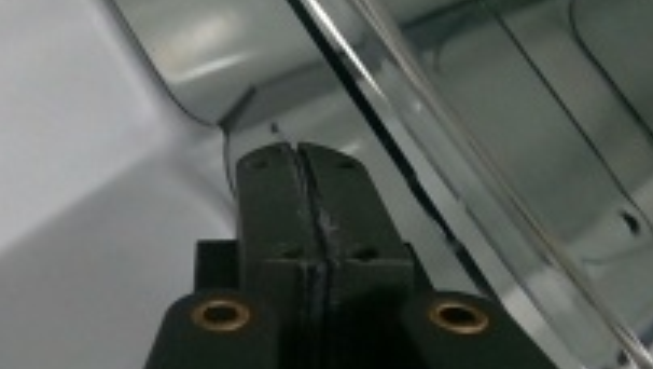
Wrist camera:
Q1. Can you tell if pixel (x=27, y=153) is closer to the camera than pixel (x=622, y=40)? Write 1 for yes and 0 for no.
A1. 1

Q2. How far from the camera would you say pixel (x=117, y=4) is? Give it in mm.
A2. 139

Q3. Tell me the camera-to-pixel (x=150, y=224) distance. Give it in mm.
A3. 125

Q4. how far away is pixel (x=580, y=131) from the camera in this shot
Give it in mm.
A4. 197

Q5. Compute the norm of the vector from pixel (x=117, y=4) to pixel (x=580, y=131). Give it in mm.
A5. 126

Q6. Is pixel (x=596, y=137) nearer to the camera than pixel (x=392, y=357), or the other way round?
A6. pixel (x=392, y=357)

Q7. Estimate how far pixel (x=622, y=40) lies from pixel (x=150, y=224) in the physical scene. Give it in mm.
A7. 163

